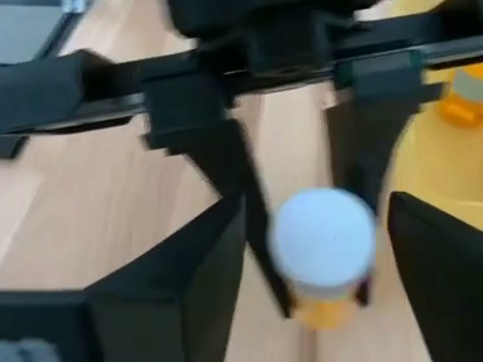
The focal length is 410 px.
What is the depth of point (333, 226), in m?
0.105
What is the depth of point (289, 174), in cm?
26.8
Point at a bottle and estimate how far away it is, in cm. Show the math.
Pixel: (323, 222)
Edges: (274, 258), (372, 258)
Size in pixels = 372 - 274 = 98 px
Physical size ≈ 2.4 cm
Depth = focal length · physical size / size in pixels = 410 · 2.4 / 98 = 10.0 cm
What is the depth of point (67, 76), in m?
0.116
